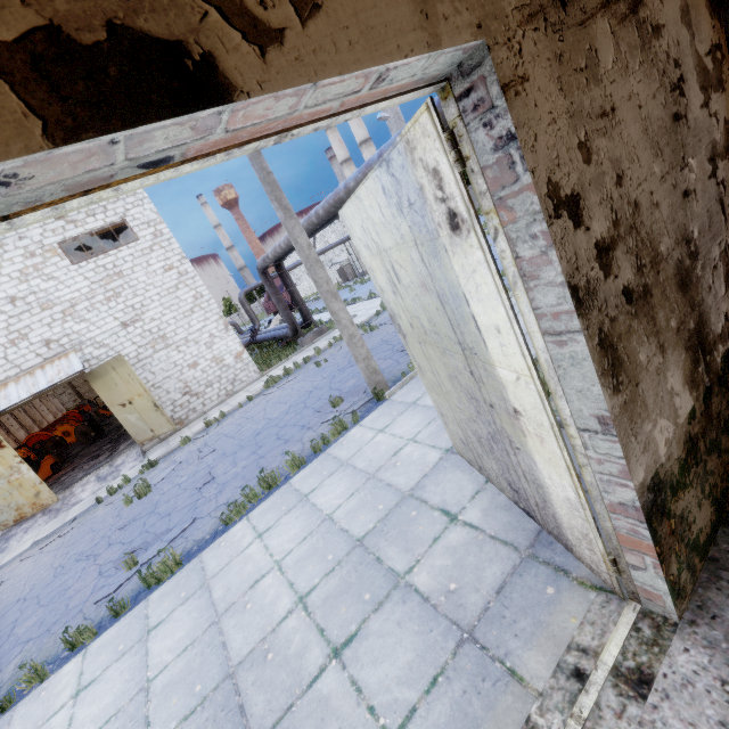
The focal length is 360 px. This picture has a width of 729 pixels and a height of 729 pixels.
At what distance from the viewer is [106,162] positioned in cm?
100

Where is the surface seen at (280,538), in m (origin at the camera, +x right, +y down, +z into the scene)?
(-1.39, 2.88, 6.04)

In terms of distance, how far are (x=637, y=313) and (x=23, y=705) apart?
922cm

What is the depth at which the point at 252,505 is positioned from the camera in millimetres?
7504

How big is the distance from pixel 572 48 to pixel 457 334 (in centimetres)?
189

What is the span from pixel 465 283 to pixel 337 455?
583cm

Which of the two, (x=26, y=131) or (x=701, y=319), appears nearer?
(x=26, y=131)

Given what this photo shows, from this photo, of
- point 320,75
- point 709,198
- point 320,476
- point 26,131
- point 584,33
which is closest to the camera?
point 26,131

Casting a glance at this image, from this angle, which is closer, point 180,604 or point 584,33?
point 584,33

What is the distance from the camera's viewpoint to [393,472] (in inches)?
243

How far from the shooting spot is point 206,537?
724 cm

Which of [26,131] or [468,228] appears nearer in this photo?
[26,131]

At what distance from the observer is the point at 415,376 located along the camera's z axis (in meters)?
9.41

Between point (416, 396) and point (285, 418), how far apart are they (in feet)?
16.1

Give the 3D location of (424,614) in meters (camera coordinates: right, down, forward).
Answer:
(0.61, 2.56, 3.73)

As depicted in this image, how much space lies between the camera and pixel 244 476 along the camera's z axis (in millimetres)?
8969

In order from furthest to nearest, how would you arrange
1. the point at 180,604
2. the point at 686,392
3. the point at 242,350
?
the point at 242,350 → the point at 180,604 → the point at 686,392

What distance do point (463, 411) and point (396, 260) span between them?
187cm

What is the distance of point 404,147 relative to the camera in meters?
2.32

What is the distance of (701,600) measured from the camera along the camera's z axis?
107 inches

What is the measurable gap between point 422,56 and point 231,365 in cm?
1905

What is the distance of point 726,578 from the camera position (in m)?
2.76

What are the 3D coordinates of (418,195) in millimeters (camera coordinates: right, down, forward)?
(368, -1152, 2482)
